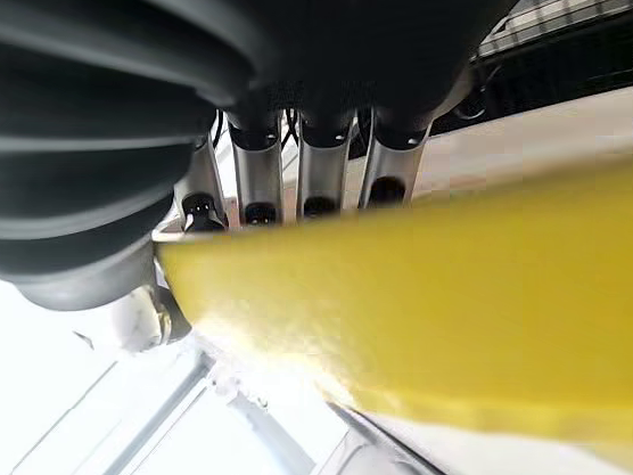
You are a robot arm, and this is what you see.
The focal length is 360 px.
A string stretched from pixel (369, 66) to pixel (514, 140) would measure 9 inches.
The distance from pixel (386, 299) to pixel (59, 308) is 3 inches.
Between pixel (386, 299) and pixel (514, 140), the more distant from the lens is pixel (514, 140).
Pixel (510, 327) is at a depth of 3 inches.
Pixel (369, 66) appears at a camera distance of 3 inches.
